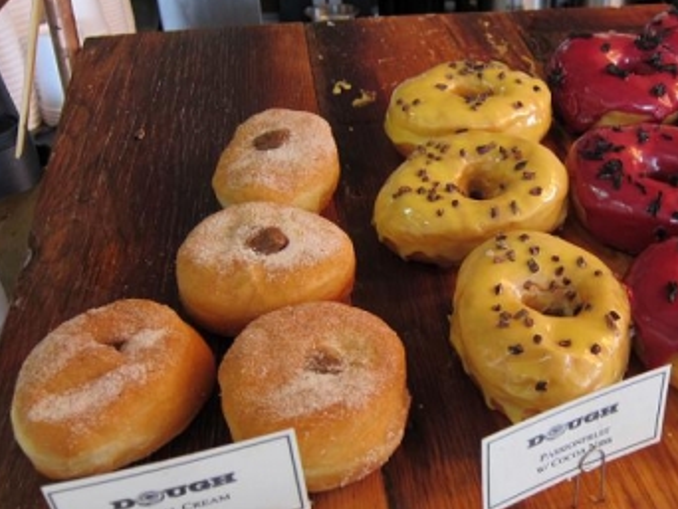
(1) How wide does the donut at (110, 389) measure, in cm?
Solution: 10 cm
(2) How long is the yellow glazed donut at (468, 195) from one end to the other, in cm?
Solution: 11 cm
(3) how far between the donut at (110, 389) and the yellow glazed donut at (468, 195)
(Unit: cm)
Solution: 25 cm
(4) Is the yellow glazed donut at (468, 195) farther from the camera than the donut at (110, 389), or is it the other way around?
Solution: The yellow glazed donut
